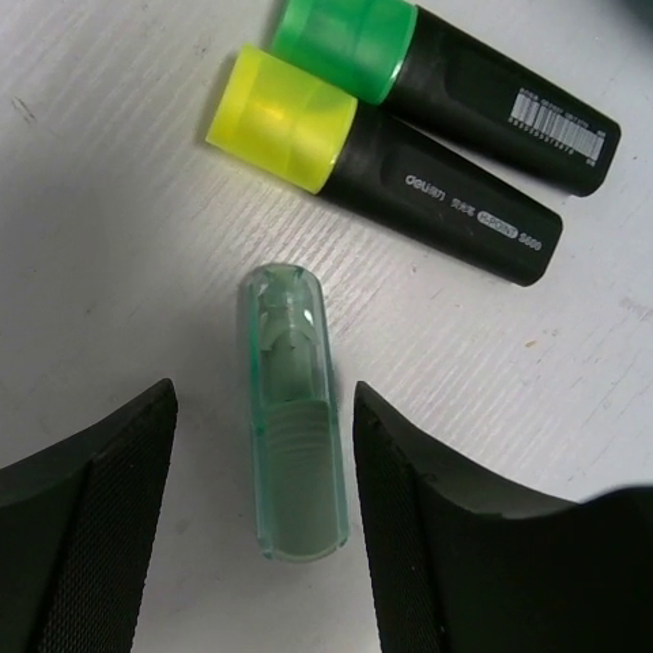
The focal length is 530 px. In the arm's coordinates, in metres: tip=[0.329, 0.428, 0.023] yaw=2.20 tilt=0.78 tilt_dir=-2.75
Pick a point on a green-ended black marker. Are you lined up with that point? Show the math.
Green-ended black marker: at (385, 51)
Where the gripper would land if lowered straight down: (262, 393)
Error right in the picture ≈ 0.030 m
Error up in the picture ≈ 0.090 m
Picture right, in the arm's axes = (cos(yaw), sin(yaw)) = (cos(2.20), sin(2.20)) = (-0.589, 0.808)
Picture up, in the arm's axes = (-sin(yaw), cos(yaw)) = (-0.808, -0.589)
Move = error right · picture right + error up · picture up = 0.030 · (-0.589, 0.808) + 0.090 · (-0.808, -0.589) = (-0.090, -0.029) m
Goal = tip + move = (0.329, 0.428) + (-0.090, -0.029) = (0.239, 0.399) m
Length of the move = √((-0.090)² + (-0.029)²) = 0.095 m
Lined up (within 0.02 m)? 0.095 ≥ 0.02, so no
